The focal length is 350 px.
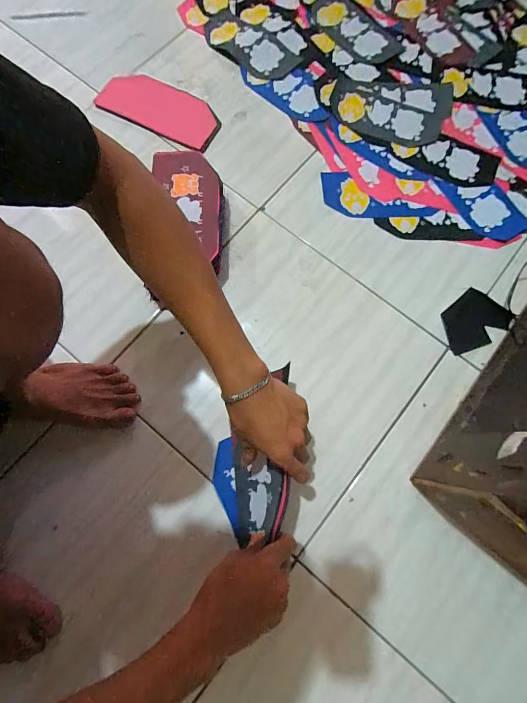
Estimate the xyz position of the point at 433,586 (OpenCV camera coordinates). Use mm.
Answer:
(235, 325, 479)

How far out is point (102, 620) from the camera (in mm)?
459

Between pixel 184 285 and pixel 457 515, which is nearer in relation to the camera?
pixel 184 285

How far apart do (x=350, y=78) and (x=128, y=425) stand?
79.5 centimetres

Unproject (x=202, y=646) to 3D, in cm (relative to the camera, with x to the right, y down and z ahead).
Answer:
(-5.3, 25.6, 30.2)

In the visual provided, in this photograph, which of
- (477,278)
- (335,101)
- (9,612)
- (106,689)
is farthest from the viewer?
(335,101)

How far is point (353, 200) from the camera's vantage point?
2.096 feet

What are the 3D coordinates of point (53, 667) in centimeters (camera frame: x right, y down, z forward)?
(-26.8, 40.3, 44.2)

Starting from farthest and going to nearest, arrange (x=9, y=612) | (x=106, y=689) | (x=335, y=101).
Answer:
1. (x=335, y=101)
2. (x=9, y=612)
3. (x=106, y=689)

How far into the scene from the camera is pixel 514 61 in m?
0.711

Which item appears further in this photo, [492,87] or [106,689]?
[492,87]

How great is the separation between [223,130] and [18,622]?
84.7cm

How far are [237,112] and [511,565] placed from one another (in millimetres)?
879

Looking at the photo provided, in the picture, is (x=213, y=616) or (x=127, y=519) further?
(x=127, y=519)

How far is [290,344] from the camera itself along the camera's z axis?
0.567m

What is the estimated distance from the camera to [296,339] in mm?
567

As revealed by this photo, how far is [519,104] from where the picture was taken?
0.692 meters

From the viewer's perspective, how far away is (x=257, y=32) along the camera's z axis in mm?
723

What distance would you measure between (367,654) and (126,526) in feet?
1.194

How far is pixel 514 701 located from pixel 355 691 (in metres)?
0.206

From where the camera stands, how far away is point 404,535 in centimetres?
49.5

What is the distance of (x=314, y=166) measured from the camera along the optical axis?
0.652m

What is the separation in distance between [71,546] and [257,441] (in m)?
0.337
